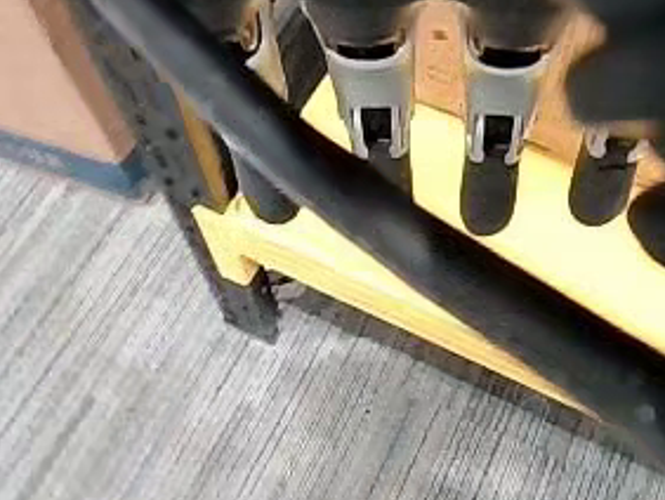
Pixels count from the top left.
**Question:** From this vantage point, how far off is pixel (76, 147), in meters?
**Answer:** 0.716

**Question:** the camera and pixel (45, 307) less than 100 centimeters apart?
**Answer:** Yes

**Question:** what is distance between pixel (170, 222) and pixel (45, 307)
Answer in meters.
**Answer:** 0.140

